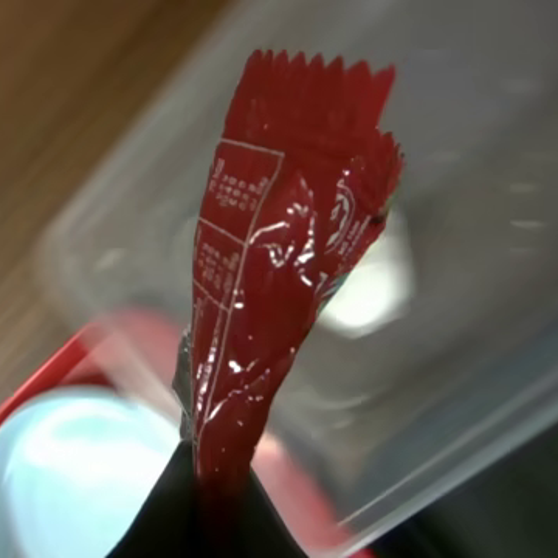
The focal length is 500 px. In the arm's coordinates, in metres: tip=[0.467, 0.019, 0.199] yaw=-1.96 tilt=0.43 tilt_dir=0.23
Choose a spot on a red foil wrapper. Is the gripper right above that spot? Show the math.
Red foil wrapper: at (282, 233)
Where the gripper would land: (299, 310)
Error right in the image: about 0.014 m, after correcting for the viewing angle (in raw pixels, the point is left of the landing spot)
Error up in the image: about 0.044 m
Image right, in the arm's axes = (cos(yaw), sin(yaw)) = (cos(-1.96), sin(-1.96)) = (-0.379, -0.925)
Image up, in the arm's axes = (-sin(yaw), cos(yaw)) = (0.925, -0.379)
Move = error right * image right + error up * image up = 0.014 * (-0.379, -0.925) + 0.044 * (0.925, -0.379) = (0.035, -0.030) m
Goal = tip + move = (0.467, 0.019) + (0.035, -0.030) = (0.502, -0.011) m
Distance to move = sqrt(0.035^2 + (-0.030)^2) = 0.046 m
Lined up (within 0.02 m)? 0.046 >= 0.02, so no
